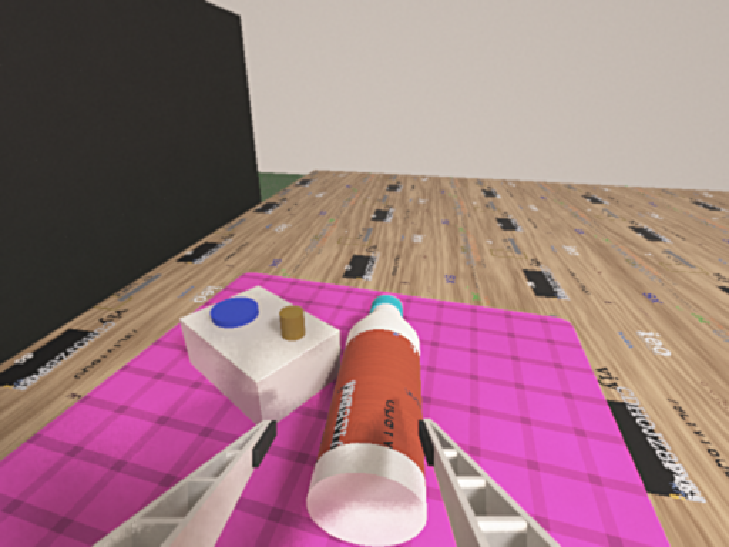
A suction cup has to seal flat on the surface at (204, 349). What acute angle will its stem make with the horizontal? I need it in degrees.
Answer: 1 deg.
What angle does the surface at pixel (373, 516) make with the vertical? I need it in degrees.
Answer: 0 deg.
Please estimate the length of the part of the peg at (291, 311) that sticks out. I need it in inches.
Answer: 0.8 in.
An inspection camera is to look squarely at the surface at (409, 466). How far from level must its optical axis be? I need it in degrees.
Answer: 47 deg.
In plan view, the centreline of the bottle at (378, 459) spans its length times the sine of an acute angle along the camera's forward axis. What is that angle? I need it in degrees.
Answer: 84 deg.
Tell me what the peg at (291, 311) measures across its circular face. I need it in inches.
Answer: 0.7 in.
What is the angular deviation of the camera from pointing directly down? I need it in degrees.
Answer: 63 deg.
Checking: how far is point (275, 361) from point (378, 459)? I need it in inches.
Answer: 4.1 in.
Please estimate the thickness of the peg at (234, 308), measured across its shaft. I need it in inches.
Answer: 1.5 in.
